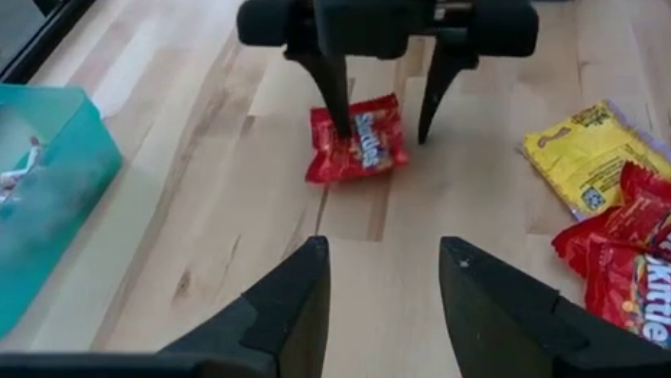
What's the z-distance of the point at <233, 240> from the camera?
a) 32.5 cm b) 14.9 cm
a
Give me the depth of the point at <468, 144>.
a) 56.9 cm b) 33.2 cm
b
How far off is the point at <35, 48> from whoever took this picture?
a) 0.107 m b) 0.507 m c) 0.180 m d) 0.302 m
b
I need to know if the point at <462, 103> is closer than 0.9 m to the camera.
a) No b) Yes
b
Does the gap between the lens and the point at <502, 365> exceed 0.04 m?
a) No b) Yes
b
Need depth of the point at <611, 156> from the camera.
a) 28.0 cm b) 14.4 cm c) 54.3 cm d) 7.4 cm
a
